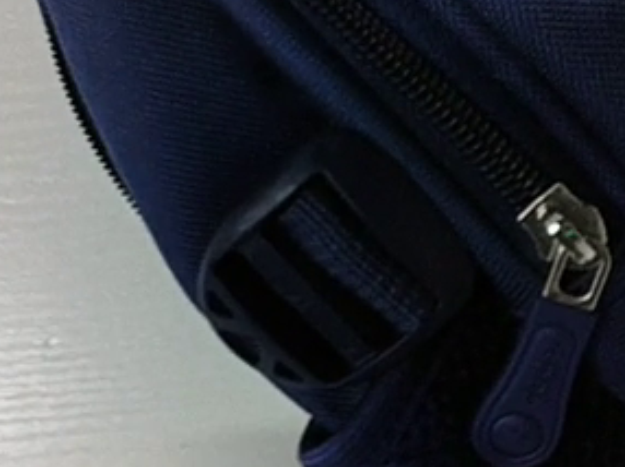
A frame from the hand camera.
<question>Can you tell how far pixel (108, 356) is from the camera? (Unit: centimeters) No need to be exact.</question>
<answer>About 17 cm</answer>
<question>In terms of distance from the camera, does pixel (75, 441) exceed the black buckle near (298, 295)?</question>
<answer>Yes</answer>
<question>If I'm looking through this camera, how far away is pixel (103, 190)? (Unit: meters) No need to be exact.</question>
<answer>About 0.17 m</answer>
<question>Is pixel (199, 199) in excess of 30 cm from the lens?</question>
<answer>No</answer>
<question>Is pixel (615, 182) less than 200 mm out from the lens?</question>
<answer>Yes</answer>
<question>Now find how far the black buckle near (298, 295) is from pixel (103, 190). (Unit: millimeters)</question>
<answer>About 84 mm</answer>
